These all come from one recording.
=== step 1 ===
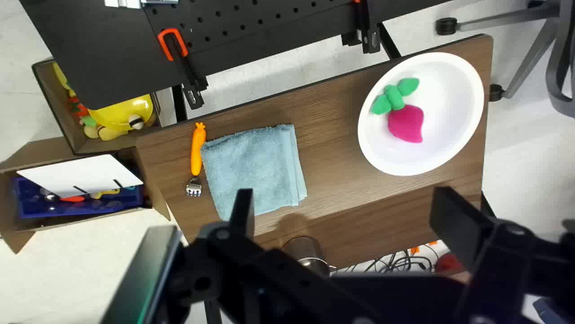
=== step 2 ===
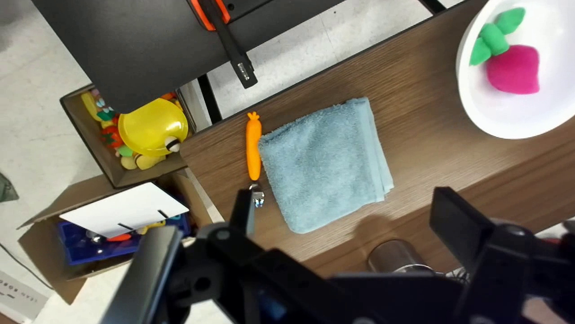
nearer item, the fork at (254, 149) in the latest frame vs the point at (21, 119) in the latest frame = fork at (254, 149) in the latest frame
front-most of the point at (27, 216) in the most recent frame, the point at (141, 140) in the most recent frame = point at (141, 140) in the most recent frame
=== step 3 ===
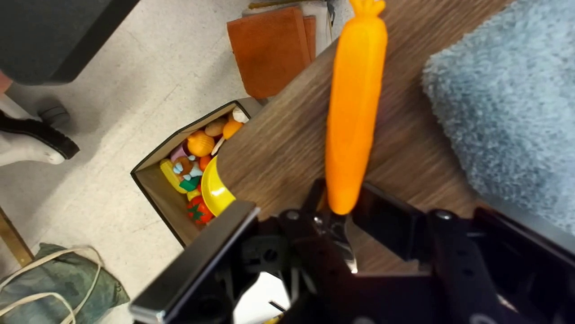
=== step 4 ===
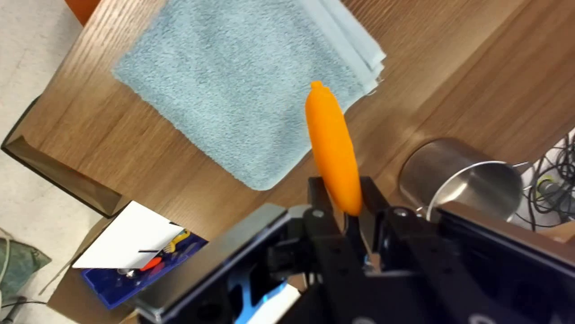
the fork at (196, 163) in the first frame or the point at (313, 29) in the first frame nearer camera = point at (313, 29) in the first frame
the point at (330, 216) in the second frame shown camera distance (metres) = 0.507
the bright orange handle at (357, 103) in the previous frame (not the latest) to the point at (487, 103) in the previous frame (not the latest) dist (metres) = 0.047
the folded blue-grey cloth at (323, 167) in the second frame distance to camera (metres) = 0.454
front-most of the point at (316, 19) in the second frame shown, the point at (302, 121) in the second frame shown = point at (302, 121) in the second frame shown
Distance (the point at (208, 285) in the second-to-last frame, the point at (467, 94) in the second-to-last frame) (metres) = 0.111
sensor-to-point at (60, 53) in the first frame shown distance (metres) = 0.440
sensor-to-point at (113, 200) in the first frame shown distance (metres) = 1.154
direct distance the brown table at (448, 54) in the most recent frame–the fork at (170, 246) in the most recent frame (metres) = 0.882
